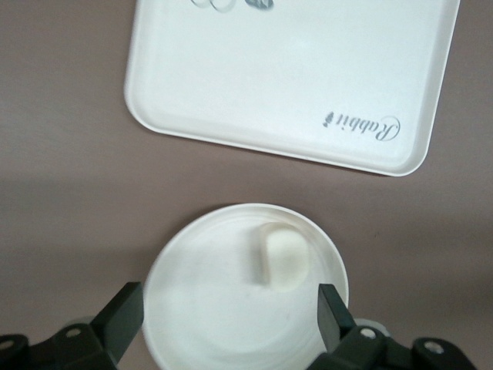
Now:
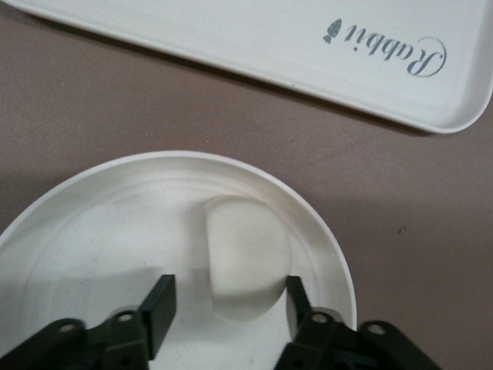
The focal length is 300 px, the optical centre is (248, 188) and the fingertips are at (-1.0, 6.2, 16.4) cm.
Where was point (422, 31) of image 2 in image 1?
[384, 112]
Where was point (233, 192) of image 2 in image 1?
[274, 220]
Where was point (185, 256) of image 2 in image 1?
[247, 257]
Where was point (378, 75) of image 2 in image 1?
[357, 143]
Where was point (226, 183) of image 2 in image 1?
[270, 216]
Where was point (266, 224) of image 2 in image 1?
[296, 240]
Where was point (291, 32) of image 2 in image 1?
[304, 123]
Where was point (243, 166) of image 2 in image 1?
[281, 207]
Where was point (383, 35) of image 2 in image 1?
[359, 118]
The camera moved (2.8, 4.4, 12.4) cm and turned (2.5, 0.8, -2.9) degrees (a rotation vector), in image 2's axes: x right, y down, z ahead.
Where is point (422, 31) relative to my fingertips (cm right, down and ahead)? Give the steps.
Match in image 1: (384, 112)
Lens distortion: small
Without the rotation = (384, 112) rotated by (-2.5, -0.8, 2.9) degrees = (381, 133)
Disparity in y = 133 - 31 = 102 px
Pixels from centre = 133 - 188 = -55 px
Depth = (focal length * move down - pixels from centre * move ahead) / disparity = (300 * 4.4 - (-55) * 12.4) / 102 = (1320 - (-682)) / 102 = 2002 / 102 = 19.6 cm
Right of the camera: about 11.5 cm
Down from the camera: about -10.4 cm
From the fingertips = (right, down, depth) - fingertips = (11.5, -10.4, 19.6) - (-1.0, 6.2, 16.4) = (12.5, -16.6, 3.2) cm
Would the fingertips close on that exact spot? no
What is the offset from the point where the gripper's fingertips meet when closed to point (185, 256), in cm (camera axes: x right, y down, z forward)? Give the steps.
Match in image 1: (247, 257)
Lens distortion: small
Without the rotation = (247, 257) rotated by (-2.5, -0.8, 2.9) degrees = (239, 271)
Disparity in x = 239 - 185 = 54 px
Pixels from centre = 239 - 248 = -9 px
Depth = (focal length * move right - pixels from centre * move ahead) / disparity = (300 * 2.8 - (-9) * 12.4) / 54 = (840 - (-111.6)) / 54 = 951.6 / 54 = 17.6 cm
Right of the camera = (x - centre x) * depth / focal length = (185 - 248) * 17.6 / 300 = -3.7 cm
Down from the camera = (y - centre y) * depth / focal length = (256 - 188) * 17.6 / 300 = 4.0 cm
From the fingertips = (right, down, depth) - fingertips = (-3.7, 4.0, 17.6) - (-1.0, 6.2, 16.4) = (-2.7, -2.2, 1.2) cm
Would the fingertips close on that exact spot? no
